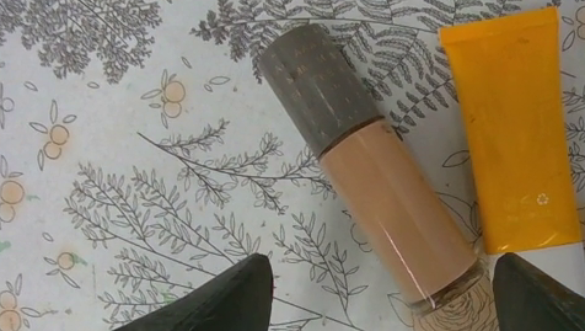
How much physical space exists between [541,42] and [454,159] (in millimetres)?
56

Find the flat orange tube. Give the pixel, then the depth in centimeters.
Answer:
[510, 133], 18.7 centimeters

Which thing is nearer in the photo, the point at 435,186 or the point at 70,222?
the point at 435,186

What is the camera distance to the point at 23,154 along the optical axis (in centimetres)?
27.5

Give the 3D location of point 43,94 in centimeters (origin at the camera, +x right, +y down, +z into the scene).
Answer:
(-11.4, -3.3, 27.3)

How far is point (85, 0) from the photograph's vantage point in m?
0.27

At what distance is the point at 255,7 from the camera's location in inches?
9.52

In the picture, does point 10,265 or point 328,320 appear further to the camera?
point 10,265

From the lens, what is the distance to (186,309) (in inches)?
4.08

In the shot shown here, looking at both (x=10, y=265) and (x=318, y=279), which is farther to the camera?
(x=10, y=265)

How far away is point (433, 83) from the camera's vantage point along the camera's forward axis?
0.21 metres

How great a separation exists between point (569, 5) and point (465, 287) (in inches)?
4.69

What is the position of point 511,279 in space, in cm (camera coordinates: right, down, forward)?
(5.3, 2.7, 12.0)

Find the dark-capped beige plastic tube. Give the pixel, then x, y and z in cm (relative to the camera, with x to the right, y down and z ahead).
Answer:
[387,195], at (3.5, 1.1, 18.9)

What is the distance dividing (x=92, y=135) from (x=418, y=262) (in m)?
0.16

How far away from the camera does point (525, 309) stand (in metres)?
0.11

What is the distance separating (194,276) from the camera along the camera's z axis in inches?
9.55

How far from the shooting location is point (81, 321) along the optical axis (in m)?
0.26
